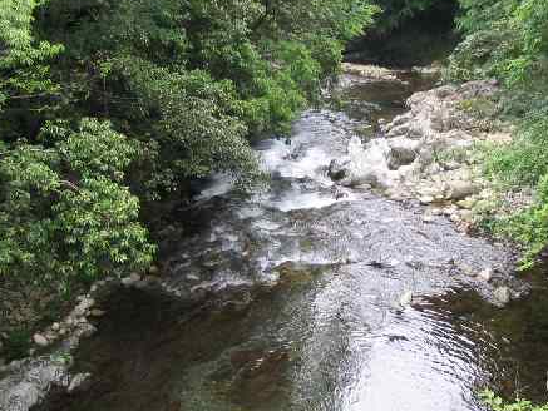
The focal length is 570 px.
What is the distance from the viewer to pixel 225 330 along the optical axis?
10.6 metres

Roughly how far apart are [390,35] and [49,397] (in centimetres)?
3617

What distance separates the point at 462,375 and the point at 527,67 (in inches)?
219

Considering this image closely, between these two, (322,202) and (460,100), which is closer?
(322,202)

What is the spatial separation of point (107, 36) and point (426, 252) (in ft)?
26.9

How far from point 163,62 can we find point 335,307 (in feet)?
22.7

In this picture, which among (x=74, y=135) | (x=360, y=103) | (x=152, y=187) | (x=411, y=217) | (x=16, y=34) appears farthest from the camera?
(x=360, y=103)

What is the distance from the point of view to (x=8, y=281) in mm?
10166

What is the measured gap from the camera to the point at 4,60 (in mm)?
7553

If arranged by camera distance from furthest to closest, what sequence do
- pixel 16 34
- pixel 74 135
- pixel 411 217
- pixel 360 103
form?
pixel 360 103, pixel 411 217, pixel 74 135, pixel 16 34

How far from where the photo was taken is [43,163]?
862 cm

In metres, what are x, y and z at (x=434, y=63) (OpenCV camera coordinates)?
(10.27, -9.10, 35.92)

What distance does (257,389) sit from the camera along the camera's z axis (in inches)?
355

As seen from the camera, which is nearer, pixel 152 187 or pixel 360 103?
pixel 152 187

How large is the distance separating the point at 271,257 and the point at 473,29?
15.4 metres

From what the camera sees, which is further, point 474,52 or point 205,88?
point 474,52

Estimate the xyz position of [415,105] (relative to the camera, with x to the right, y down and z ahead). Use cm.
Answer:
(628, -442, 2496)

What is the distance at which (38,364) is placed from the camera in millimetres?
9573

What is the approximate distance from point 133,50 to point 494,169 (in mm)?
7786

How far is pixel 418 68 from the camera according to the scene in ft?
118

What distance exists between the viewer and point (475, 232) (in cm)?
1345

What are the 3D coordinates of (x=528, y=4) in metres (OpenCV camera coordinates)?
(4.10, -3.25, 8.95)

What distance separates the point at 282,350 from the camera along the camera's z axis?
9916 millimetres
